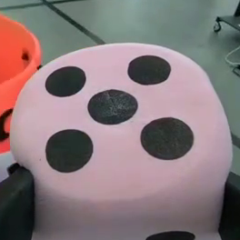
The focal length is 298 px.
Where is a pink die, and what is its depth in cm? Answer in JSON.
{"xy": [119, 149], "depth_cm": 9.4}
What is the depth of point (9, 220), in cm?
7.7
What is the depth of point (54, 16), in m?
2.603
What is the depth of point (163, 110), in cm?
9.7
